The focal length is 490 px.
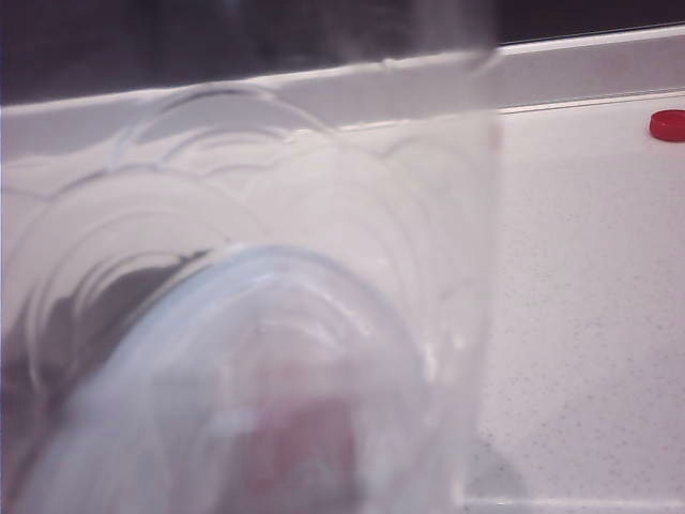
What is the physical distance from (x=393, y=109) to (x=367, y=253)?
283mm

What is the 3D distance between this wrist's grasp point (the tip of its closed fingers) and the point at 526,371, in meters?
0.151

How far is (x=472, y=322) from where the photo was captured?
289mm

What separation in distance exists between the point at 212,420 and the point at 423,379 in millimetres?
138

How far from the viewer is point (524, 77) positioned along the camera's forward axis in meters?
0.445

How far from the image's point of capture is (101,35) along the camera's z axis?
488 millimetres

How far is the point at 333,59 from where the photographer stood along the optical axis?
25.16 inches

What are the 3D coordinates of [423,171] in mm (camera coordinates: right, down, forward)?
(79, -88, 512)

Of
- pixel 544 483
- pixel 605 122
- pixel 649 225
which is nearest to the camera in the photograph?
pixel 544 483

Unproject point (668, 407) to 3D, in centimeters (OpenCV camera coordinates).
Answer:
(12.7, 6.0, 19.3)

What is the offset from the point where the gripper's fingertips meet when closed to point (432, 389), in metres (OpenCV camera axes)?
(0.051, 0.030, 0.149)

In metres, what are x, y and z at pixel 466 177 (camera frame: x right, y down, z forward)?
(0.119, -0.079, 0.495)

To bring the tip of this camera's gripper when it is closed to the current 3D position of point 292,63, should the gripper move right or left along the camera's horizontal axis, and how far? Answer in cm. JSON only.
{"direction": "left", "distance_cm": 6.5}

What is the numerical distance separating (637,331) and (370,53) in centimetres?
51.2

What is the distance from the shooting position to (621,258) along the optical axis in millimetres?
271

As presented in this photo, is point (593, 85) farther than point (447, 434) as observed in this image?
Yes

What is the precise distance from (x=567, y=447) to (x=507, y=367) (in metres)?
0.042

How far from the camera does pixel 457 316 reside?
298 mm

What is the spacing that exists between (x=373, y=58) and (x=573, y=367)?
522 mm

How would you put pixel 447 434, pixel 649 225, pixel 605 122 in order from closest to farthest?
1. pixel 447 434
2. pixel 649 225
3. pixel 605 122

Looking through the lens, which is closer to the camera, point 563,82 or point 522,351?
point 522,351

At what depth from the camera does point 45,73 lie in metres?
0.513

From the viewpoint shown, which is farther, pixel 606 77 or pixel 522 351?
pixel 606 77

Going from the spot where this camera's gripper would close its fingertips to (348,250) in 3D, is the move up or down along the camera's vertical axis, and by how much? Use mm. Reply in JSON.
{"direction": "up", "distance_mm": 42}

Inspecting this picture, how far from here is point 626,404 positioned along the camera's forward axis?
0.197m

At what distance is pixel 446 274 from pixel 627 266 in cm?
11.7

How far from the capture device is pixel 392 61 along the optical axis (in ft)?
2.071
